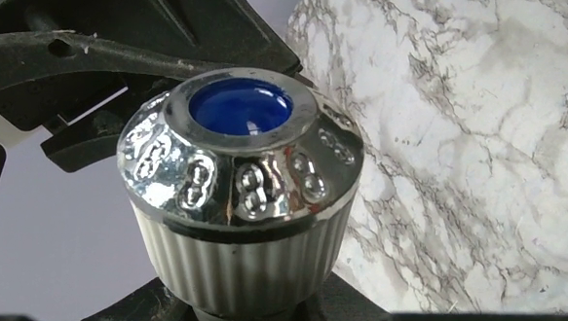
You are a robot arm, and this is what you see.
farthest of the spot at (413, 198) and the spot at (279, 267):
the spot at (413, 198)
depth to the spot at (125, 101):
0.190 m
distance from the spot at (125, 101) to the spot at (279, 267):
0.153 m
estimated 3D distance, the spot at (485, 162) to the spot at (229, 306):
0.383 m
viewer distance to the spot at (229, 306):
0.068 m
